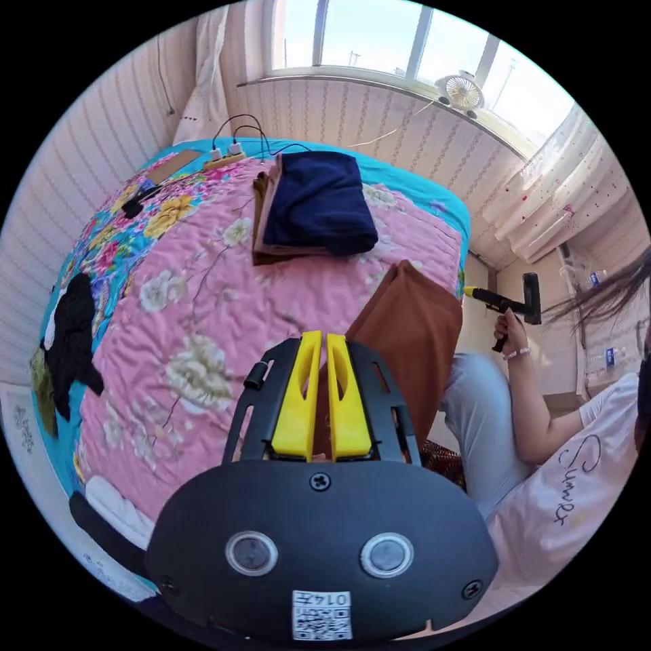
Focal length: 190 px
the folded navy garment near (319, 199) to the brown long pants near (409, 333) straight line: 0.407m
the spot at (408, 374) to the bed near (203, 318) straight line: 0.467m
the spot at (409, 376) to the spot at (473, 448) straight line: 0.274m
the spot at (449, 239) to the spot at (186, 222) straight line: 0.919m
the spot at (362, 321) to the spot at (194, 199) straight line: 0.820m
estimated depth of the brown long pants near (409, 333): 0.400m
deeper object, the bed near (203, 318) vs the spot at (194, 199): the spot at (194, 199)
